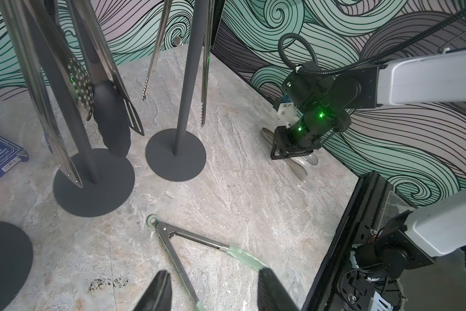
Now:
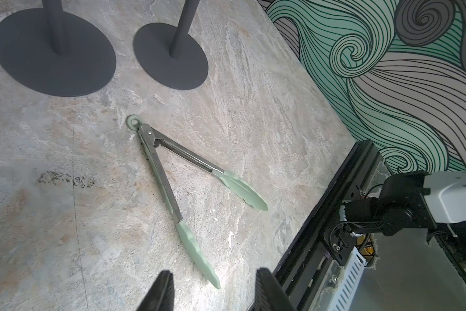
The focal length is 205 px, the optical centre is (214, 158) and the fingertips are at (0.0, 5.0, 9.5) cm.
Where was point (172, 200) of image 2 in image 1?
[188, 284]
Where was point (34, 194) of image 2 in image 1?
[88, 300]
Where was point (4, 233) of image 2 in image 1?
out of view
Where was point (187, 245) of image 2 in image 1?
out of view
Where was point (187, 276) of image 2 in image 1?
out of view
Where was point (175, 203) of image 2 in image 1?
[191, 287]
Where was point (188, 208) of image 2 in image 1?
[203, 286]
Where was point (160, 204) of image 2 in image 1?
[180, 288]
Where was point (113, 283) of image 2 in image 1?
out of view
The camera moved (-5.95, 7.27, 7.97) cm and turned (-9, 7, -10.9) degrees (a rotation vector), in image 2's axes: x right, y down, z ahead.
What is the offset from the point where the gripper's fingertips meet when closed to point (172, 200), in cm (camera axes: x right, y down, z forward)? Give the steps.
Same point in image 1: (188, 284)
Lens distortion: small, but non-square pixels can throw off triangulation
Depth ≈ 27.1 cm
Right of the camera ≈ -5.5 cm
Down from the camera ≈ 5.1 cm
Offset = (right, down, depth) − fingertips = (-5.5, 5.1, 27.1) − (0.0, 5.0, 9.5) = (-5.5, 0.1, 17.6) cm
Would closing now pinch that exact spot? no
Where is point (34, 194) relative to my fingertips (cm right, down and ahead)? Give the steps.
Same point in image 1: (88, 300)
Lens distortion: small, but non-square pixels can throw off triangulation
Depth ≈ 22.8 cm
Right of the camera ≈ -20.0 cm
Down from the camera ≈ 3.6 cm
Offset = (right, down, depth) − fingertips = (-20.0, 3.6, 22.8) − (0.0, 5.0, 9.5) = (-20.0, -1.4, 13.3) cm
Would closing now pinch that exact spot? no
